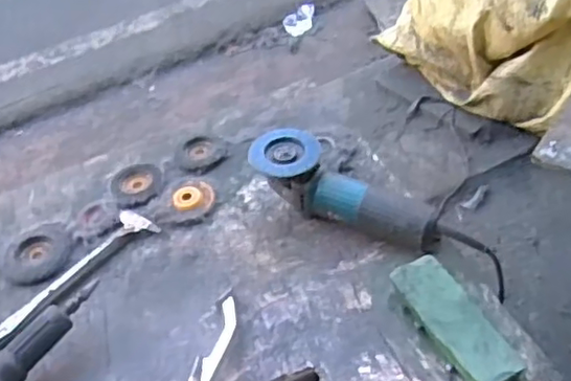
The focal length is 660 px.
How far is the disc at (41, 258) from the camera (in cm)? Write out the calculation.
Opposite edges: (4, 253), (71, 253)
Actual size: about 9.4 cm
Size in the image = 71 - 4 = 67 px
Distance from the camera = focal length * actual size / size in the image = 660 * 9.4 / 67 = 92.6 cm
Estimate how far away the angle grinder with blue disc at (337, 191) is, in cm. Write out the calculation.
Opposite edges: (251, 142), (419, 247)
Actual size: about 26.7 cm
Size in the image = sqrt((419 - 251)^2 + (247 - 142)^2) = 198 px
Distance from the camera = focal length * actual size / size in the image = 660 * 26.7 / 198 = 89.0 cm
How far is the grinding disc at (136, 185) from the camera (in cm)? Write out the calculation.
Opposite edges: (109, 185), (161, 185)
Actual size: about 7.9 cm
Size in the image = 161 - 109 = 52 px
Distance from the camera = focal length * actual size / size in the image = 660 * 7.9 / 52 = 100.3 cm
